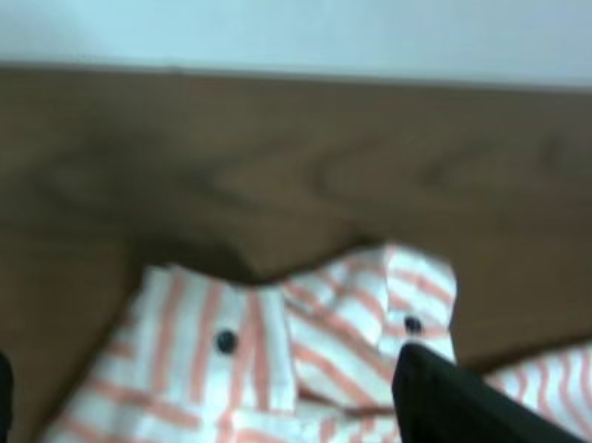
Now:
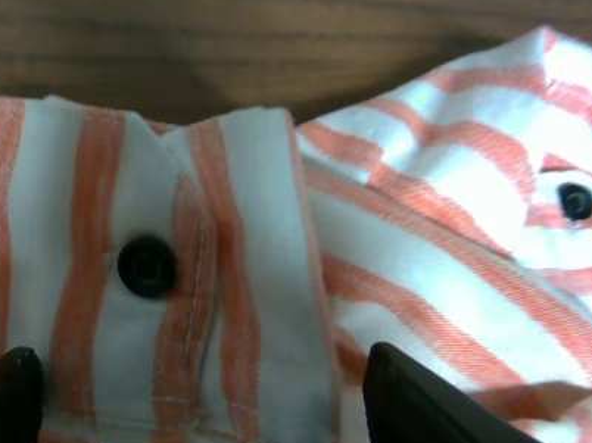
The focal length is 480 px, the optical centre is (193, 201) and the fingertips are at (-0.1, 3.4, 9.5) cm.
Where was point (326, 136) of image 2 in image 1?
[294, 288]
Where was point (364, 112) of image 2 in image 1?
[311, 277]
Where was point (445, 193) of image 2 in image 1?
[345, 319]
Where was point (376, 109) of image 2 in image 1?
[316, 276]
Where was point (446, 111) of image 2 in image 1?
[347, 281]
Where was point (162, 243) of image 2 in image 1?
[234, 334]
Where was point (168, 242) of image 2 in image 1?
[237, 333]
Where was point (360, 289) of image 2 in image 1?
[307, 358]
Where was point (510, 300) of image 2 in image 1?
[369, 367]
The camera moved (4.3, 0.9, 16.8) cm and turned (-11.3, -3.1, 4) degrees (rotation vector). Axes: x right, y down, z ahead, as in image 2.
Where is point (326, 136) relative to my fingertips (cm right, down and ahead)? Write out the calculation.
Same point in image 1: (294, 288)
Lens distortion: small
With the camera's turn undone = (294, 288) rotated by (11.3, 3.1, -4) degrees = (322, 185)
Parallax in y = 185 − 136 = 49 px
Pixels from centre = 185 − 201 = -16 px
Depth = (focal length × move down − pixels from centre × move ahead) ÷ parallax = (480 × 0.9 − (-16) × 16.8) ÷ 49 = (432 − (-268.8)) ÷ 49 = 700.8 ÷ 49 = 14.3 cm
Right of the camera = (x − centre x) × depth ÷ focal length = (326 − 193) × 14.3 ÷ 480 = 4.0 cm
Down from the camera = (y − centre y) × depth ÷ focal length = (136 − 201) × 14.3 ÷ 480 = -1.9 cm
From the fingertips = (right, down, depth) − fingertips = (4.0, -1.9, 14.3) − (-0.1, 3.4, 9.5) = (4.1, -5.3, 4.8) cm
Between the fingers? no
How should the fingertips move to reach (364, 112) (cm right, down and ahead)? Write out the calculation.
Same point in image 1: (311, 277)
Lens distortion: small
With the camera's turn undone = (311, 277) rotated by (11.3, 3.1, -4) degrees = (339, 173)
Parallax in y = 173 − 112 = 61 px
Pixels from centre = 173 − 201 = -28 px
Depth = (focal length × move down − pixels from centre × move ahead) ÷ parallax = (480 × 0.9 − (-28) × 16.8) ÷ 61 = (432 − (-470.4)) ÷ 61 = 902.4 ÷ 61 = 14.8 cm
Right of the camera = (x − centre x) × depth ÷ focal length = (364 − 193) × 14.8 ÷ 480 = 5.3 cm
Down from the camera = (y − centre y) × depth ÷ focal length = (112 − 201) × 14.8 ÷ 480 = -2.7 cm
From the fingertips = (right, down, depth) − fingertips = (5.3, -2.7, 14.8) − (-0.1, 3.4, 9.5) = (5.4, -6.1, 5.3) cm
Between the fingers? no
